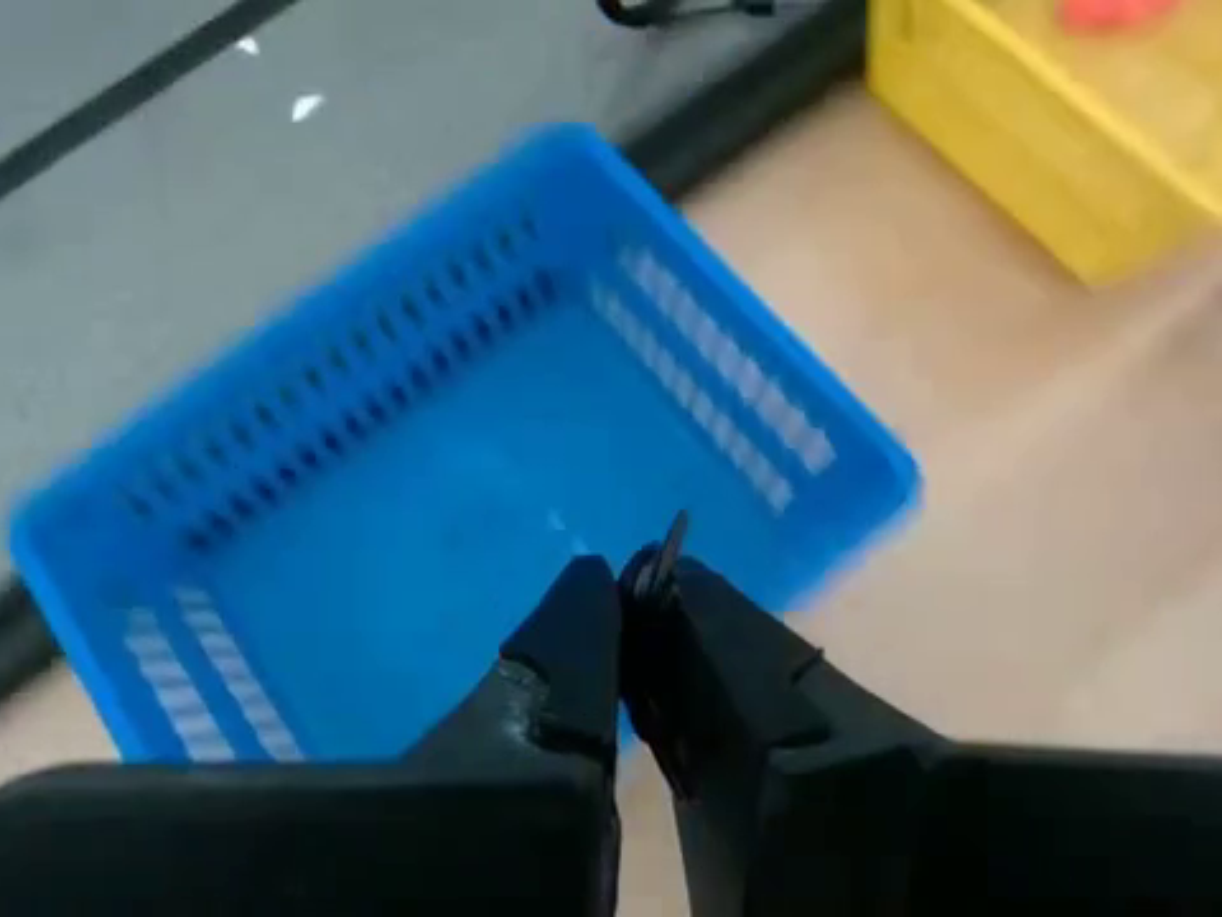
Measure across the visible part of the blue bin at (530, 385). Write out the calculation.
True size ≈ 15.4 cm
Opposite edges: (119, 748), (761, 301)
Size in the image = sqrt((761 - 119)^2 + (748 - 301)^2) = 782 px
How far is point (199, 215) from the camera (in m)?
0.963
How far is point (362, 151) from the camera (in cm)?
96.8
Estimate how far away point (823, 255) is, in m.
0.237
